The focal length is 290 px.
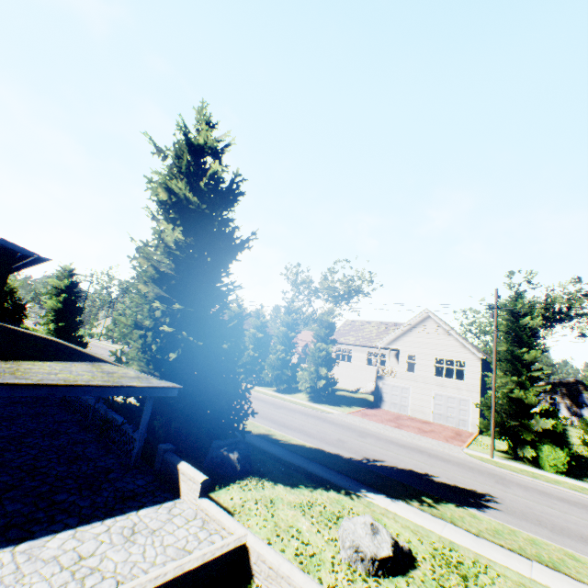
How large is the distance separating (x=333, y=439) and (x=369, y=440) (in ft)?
9.78

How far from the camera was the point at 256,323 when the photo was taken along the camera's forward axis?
40.3 metres

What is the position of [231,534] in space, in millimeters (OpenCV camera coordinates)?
(-1577, 6110, 7477)

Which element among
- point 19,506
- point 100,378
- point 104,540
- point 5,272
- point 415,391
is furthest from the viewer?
point 415,391

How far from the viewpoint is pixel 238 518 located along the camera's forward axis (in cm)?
866

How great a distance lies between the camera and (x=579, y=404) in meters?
42.8

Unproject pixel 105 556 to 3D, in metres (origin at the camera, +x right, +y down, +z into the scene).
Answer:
(-4.04, 5.61, 6.29)

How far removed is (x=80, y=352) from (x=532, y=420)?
2755 centimetres

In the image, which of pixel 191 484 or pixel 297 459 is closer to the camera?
pixel 191 484

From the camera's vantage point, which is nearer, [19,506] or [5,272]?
[19,506]

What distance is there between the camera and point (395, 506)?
34.7 feet

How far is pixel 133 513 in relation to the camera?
26.0 ft

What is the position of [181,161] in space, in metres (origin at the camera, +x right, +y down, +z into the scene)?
(-4.57, -5.39, 11.94)

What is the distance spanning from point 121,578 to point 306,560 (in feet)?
13.6

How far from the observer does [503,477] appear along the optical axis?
16.5 m

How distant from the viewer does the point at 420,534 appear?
9.24 m

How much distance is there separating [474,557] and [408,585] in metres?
2.85

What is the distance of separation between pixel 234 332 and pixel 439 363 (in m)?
32.6

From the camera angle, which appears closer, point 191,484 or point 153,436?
point 191,484

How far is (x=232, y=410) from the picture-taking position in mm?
13375

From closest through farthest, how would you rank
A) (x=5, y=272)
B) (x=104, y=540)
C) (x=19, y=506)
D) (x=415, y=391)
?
(x=104, y=540), (x=19, y=506), (x=5, y=272), (x=415, y=391)

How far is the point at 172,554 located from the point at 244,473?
4918mm

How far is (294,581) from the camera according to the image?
6.13 m
